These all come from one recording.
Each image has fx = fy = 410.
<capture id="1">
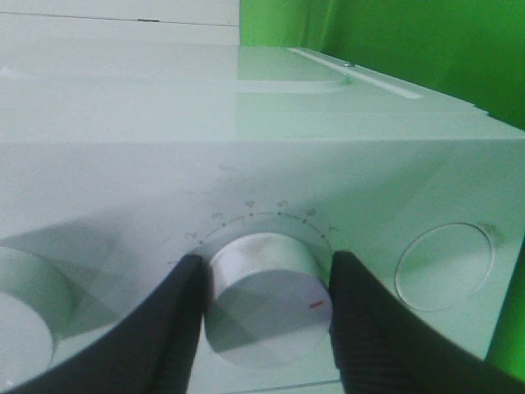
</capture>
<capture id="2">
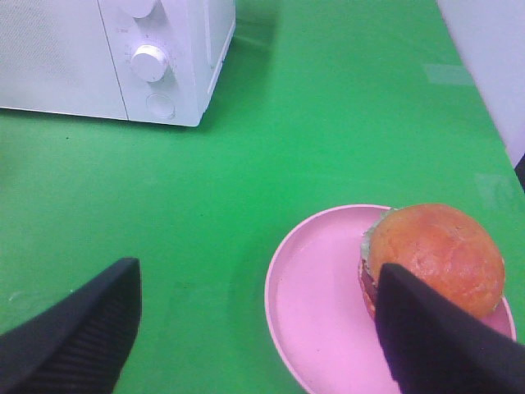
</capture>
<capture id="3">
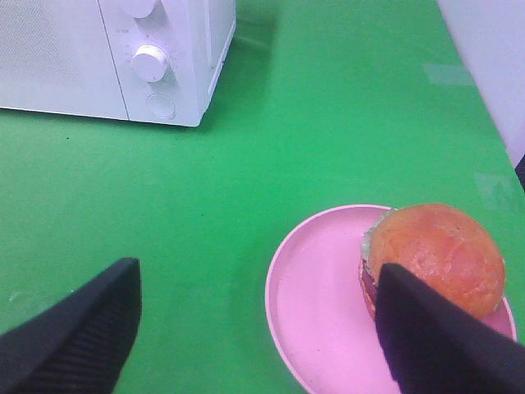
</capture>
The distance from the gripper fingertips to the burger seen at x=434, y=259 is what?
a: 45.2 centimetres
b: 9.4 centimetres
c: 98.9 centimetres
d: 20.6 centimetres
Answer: d: 20.6 centimetres
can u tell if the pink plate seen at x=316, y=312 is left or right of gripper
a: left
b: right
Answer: b: right
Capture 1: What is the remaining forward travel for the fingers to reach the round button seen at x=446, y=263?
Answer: 1.0 centimetres.
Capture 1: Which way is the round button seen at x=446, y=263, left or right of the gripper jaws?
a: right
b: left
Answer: a: right
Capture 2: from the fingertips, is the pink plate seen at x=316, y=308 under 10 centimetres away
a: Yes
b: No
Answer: b: No
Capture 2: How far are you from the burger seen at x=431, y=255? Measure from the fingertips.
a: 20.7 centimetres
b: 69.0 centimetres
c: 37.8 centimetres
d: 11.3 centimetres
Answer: a: 20.7 centimetres
